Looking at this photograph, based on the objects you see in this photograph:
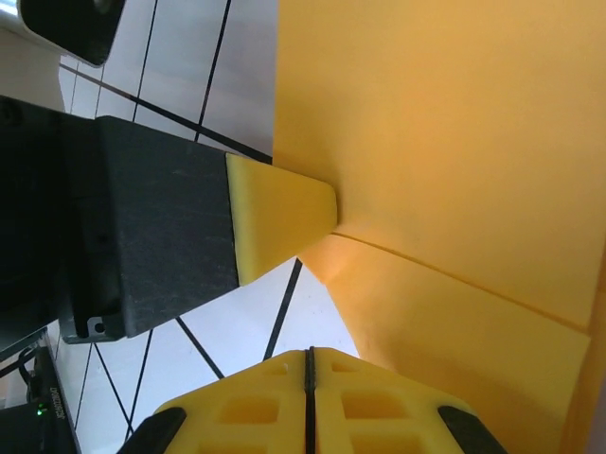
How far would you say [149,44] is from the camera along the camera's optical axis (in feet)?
0.835

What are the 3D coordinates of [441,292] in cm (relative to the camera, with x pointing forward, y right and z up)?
(9.9, 3.7, -1.6)

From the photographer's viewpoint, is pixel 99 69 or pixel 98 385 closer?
pixel 98 385

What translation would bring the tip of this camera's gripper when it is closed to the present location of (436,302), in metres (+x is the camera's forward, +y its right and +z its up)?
(0.006, 0.034, 0.015)

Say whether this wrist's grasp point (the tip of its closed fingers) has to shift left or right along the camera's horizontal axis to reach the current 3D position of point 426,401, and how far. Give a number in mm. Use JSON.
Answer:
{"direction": "right", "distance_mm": 19}

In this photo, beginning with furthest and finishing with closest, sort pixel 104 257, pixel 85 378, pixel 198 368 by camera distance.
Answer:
1. pixel 85 378
2. pixel 198 368
3. pixel 104 257

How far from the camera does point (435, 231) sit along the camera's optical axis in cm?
10.1

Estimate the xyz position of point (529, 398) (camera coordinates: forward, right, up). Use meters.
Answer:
(0.083, 0.051, -0.037)

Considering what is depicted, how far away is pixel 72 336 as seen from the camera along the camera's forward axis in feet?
0.336

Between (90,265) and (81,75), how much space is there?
375 mm

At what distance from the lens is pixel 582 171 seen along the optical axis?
7.8 cm

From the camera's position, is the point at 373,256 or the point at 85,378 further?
the point at 85,378

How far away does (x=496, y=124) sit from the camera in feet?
0.298

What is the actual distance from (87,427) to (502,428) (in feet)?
1.142

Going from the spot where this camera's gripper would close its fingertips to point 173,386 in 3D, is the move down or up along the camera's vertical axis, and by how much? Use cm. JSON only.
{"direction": "down", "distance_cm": 5.2}

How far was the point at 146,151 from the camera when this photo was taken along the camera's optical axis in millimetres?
90

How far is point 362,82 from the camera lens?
120 millimetres

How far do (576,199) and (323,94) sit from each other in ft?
0.279

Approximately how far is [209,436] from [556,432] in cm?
7.3

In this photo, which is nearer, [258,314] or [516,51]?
[516,51]

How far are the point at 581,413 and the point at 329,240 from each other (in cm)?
7.9

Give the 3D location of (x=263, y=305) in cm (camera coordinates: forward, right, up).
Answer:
(15.2, -1.6, -3.0)

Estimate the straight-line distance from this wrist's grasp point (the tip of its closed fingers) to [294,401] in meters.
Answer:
0.028

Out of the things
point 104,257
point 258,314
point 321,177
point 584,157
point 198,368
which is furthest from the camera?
point 198,368

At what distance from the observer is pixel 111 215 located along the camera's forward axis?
3.55 inches

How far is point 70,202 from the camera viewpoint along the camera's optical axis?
0.099 metres
